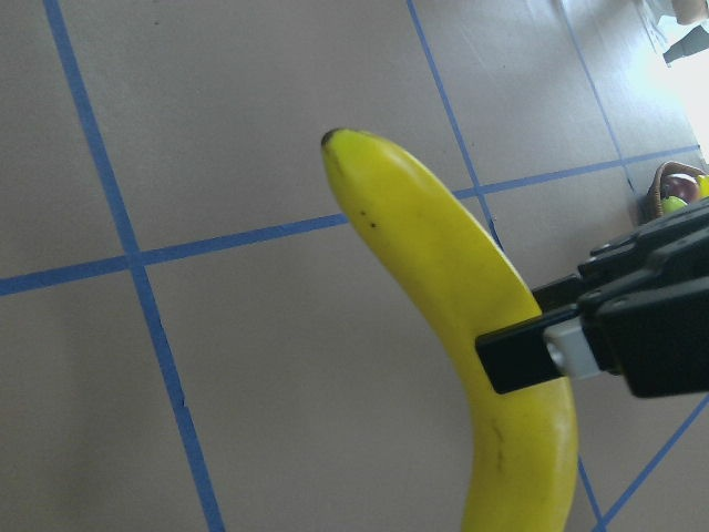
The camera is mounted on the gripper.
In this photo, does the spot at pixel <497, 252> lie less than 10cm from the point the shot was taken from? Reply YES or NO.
NO
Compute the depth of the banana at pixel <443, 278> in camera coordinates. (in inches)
The banana at pixel <443, 278> sits about 7.2in away.
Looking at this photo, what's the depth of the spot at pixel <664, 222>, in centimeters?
Roughly 18.6cm.
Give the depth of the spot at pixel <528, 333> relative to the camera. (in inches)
I'd say 6.2in.
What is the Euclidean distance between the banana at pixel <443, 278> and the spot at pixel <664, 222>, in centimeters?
I'd say 8.3cm.
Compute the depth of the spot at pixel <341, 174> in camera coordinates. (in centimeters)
It's about 19.0cm away.
